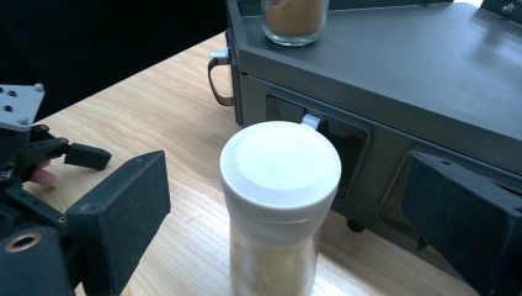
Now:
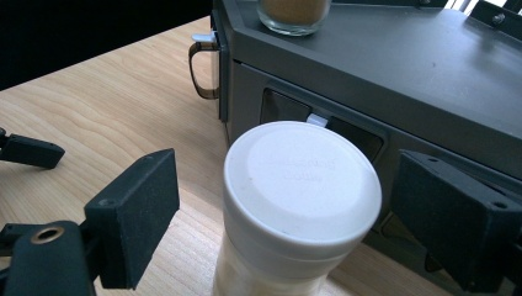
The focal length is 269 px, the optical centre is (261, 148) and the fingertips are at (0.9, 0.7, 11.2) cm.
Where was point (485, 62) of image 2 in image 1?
[487, 55]
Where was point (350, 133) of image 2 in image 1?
[340, 130]
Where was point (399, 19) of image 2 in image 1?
[402, 19]
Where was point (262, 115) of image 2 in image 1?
[267, 117]
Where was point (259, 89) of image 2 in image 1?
[262, 96]
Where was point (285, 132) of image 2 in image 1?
[269, 129]
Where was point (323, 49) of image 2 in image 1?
[320, 57]
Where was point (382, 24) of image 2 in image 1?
[383, 25]
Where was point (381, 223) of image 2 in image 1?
[377, 209]
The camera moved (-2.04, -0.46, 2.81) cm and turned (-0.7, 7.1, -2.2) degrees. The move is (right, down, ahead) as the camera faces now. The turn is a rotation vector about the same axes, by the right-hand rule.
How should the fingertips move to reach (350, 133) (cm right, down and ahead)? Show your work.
In image 1: (340, 130)
Lens distortion: small
With the camera's turn undone = (340, 130) rotated by (0.7, -7.1, 2.2) degrees = (306, 130)
Shift in x = 306 − 350 = -44 px
Pixels from centre = 306 − 261 = 45 px
Depth = (focal length × move right − pixels from centre × move ahead) ÷ shift = (269 × (-2.04) − 45 × 2.81) ÷ (-44) = (-548.76 − 126.45) ÷ (-44) = -675.21 ÷ (-44) = 15.3 cm
Right of the camera = (x − centre x) × depth ÷ focal length = (350 − 261) × 15.3 ÷ 269 = 5.1 cm
Down from the camera = (y − centre y) × depth ÷ focal length = (133 − 148) × 15.3 ÷ 269 = -0.9 cm
From the fingertips = (right, down, depth) − fingertips = (5.1, -0.9, 15.3) − (0.9, 0.7, 11.2) = (4.2, -1.6, 4.1) cm
Would closing now pinch that exact spot? no
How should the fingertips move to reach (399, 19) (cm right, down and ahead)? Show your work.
In image 1: (402, 19)
Lens distortion: small
With the camera's turn undone = (402, 19) rotated by (0.7, -7.1, 2.2) degrees = (367, 27)
Shift in x = 367 − 399 = -32 px
Pixels from centre = 367 − 261 = 106 px
Depth = (focal length × move right − pixels from centre × move ahead) ÷ shift = (269 × (-2.04) − 106 × 2.81) ÷ (-32) = (-548.76 − 297.86) ÷ (-32) = -846.62 ÷ (-32) = 26.5 cm
Right of the camera ≈ 13.8 cm
Down from the camera ≈ -12.9 cm
From the fingertips = (right, down, depth) − fingertips = (13.8, -12.9, 26.5) − (0.9, 0.7, 11.2) = (12.9, -13.6, 15.3) cm
Would closing now pinch that exact spot? no
